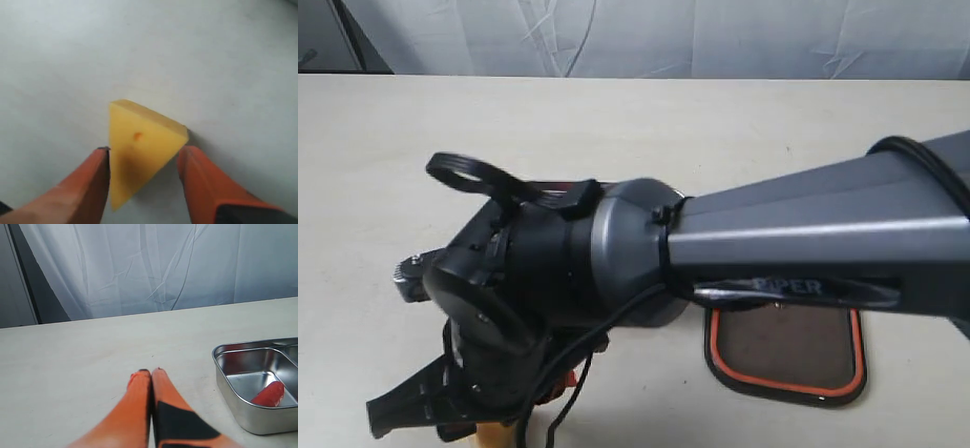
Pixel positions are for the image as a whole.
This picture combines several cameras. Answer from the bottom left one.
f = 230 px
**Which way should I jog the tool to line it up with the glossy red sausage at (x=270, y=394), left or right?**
right

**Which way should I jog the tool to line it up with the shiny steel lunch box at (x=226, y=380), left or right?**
right

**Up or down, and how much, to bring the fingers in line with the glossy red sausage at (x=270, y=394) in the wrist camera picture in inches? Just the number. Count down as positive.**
5.8

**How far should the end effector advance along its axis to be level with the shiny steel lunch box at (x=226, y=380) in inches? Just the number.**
7.4

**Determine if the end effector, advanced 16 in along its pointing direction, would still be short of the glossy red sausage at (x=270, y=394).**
Nope

